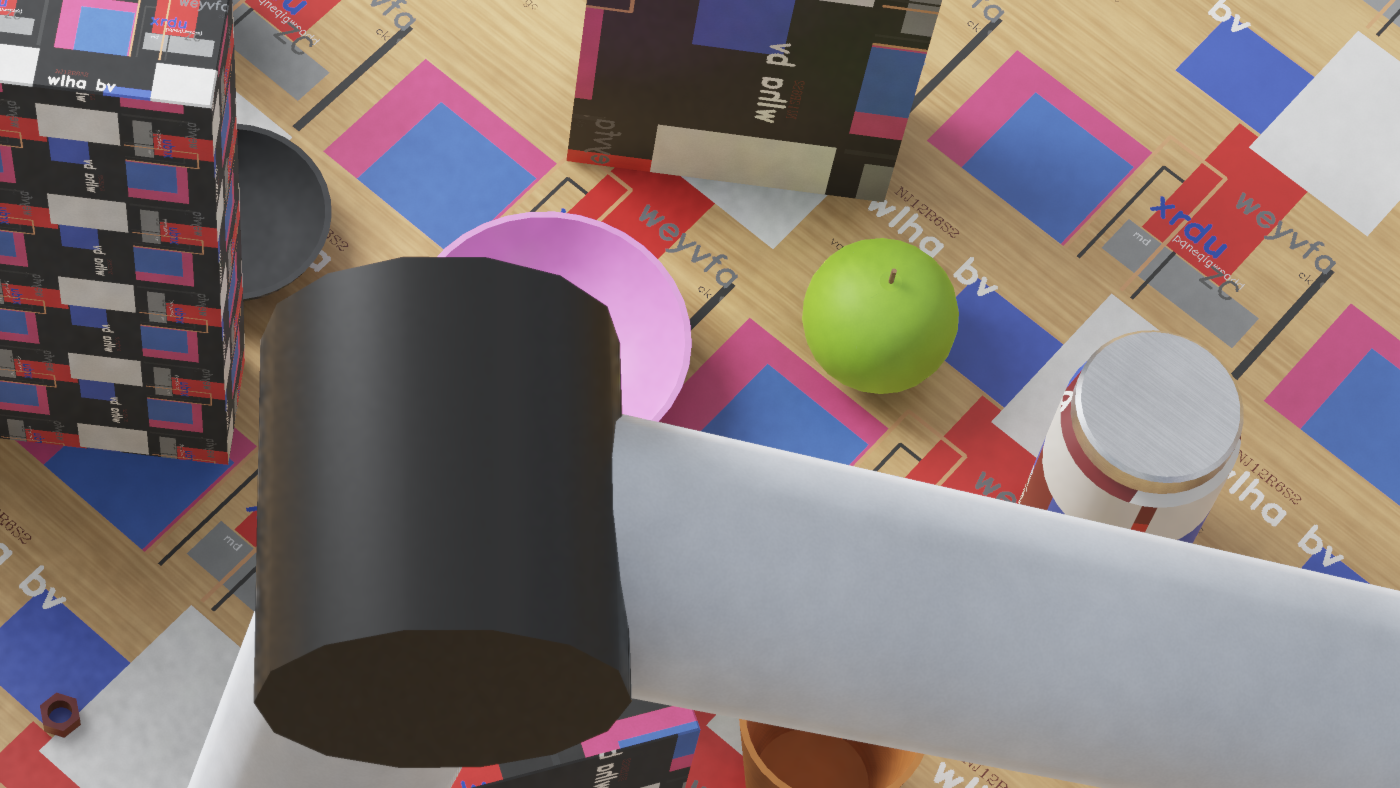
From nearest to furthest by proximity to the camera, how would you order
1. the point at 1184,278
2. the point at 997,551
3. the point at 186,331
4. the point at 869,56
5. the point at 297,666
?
the point at 297,666, the point at 997,551, the point at 186,331, the point at 869,56, the point at 1184,278

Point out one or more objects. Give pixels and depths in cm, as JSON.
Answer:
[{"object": "jar", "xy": [1141, 437], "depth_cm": 151.5}]

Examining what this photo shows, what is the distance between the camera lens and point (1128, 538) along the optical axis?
0.976m

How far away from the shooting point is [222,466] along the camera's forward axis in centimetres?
161.7

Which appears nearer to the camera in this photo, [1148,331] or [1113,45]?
[1148,331]

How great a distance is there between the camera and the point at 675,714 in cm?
136.6

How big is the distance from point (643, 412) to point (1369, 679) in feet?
2.223

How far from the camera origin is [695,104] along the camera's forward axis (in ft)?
5.414

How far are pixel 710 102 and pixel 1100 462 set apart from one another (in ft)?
0.881

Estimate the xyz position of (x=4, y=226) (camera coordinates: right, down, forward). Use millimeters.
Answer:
(-282, -68, 1435)

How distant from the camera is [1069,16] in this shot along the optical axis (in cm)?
177.4

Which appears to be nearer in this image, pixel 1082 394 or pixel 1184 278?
pixel 1082 394

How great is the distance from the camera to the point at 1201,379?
1531 mm

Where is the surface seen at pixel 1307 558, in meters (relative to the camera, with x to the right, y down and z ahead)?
(0.283, 0.077, 1.650)

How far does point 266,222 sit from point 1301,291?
499 mm

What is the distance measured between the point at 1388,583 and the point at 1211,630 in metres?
0.705

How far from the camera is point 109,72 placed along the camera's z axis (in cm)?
134.2

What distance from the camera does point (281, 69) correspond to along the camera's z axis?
1.715 m
